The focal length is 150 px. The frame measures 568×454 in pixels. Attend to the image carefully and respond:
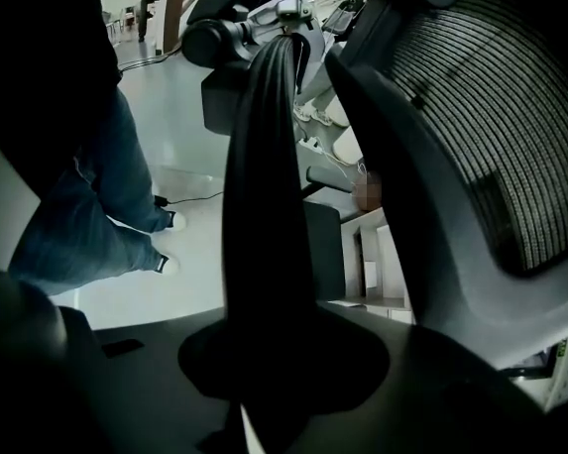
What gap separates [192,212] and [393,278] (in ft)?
5.159

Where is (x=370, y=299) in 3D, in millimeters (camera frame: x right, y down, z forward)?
(632, 532, 946)

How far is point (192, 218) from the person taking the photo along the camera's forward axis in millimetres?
959

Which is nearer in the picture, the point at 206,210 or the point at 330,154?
the point at 206,210

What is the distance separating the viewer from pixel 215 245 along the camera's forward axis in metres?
0.974

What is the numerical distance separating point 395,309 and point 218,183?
146.9cm

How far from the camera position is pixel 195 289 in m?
0.840

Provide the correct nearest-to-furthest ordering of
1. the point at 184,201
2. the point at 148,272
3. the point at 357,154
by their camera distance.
the point at 148,272 < the point at 184,201 < the point at 357,154

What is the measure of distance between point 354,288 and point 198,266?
1260mm

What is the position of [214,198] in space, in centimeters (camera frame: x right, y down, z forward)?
(-52.0, -21.3, 105.6)

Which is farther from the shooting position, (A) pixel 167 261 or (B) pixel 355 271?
(B) pixel 355 271

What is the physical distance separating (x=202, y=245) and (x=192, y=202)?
0.326 metres

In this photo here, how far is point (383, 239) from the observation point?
114.3 centimetres

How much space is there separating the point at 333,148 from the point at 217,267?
4.917 feet

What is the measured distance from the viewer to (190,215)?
37.73 inches

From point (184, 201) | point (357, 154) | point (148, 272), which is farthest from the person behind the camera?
point (357, 154)

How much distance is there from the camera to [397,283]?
0.930m

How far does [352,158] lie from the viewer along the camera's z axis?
1297 millimetres

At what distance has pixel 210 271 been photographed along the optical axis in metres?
0.915

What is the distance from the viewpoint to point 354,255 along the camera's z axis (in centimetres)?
131.8

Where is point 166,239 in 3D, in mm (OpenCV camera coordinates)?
(-790, 82, 850)

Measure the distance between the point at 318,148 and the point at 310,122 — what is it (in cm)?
41.4
